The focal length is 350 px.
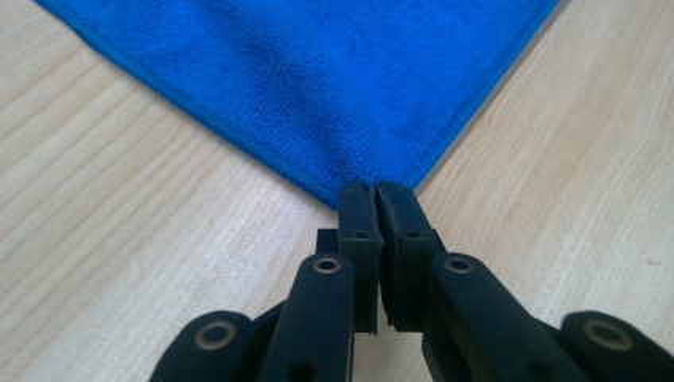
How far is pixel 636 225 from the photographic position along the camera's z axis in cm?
13.0

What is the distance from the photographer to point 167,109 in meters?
0.130

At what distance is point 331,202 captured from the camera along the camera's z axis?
0.105 meters

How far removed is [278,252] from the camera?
0.383 ft

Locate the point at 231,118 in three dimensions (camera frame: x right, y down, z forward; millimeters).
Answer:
(-39, -27, 129)

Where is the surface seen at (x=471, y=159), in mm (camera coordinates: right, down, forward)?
(52, -12, 133)

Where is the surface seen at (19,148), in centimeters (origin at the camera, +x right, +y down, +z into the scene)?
(-11.2, -1.5, 12.1)

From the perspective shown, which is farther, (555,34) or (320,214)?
(555,34)

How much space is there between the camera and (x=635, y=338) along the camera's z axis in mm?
54

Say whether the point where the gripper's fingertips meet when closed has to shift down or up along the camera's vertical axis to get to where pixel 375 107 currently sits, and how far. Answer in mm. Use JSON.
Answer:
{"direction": "up", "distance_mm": 35}

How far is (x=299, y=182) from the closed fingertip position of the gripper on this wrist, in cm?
2.4

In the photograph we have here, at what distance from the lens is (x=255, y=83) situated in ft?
0.391

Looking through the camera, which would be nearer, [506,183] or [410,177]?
[410,177]

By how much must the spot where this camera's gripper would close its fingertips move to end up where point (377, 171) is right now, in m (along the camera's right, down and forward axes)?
(0.002, -0.012, -0.007)

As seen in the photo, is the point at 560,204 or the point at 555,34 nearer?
the point at 560,204

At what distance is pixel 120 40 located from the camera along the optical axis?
136 millimetres

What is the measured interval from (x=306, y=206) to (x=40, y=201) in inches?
3.55

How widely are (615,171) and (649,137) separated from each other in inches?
0.98

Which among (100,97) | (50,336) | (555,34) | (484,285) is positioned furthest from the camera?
(555,34)

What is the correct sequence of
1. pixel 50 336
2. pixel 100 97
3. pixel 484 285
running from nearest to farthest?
pixel 484 285
pixel 50 336
pixel 100 97

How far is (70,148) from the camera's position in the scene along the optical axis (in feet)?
0.402

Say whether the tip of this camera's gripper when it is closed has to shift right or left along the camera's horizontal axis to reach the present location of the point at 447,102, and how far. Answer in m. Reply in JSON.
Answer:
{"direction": "right", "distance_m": 0.030}

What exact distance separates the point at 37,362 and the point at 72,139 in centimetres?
7.3

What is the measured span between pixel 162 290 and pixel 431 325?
85 millimetres

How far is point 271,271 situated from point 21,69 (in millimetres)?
124

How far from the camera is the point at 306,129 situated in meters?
0.112

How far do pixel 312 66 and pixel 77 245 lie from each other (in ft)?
0.323
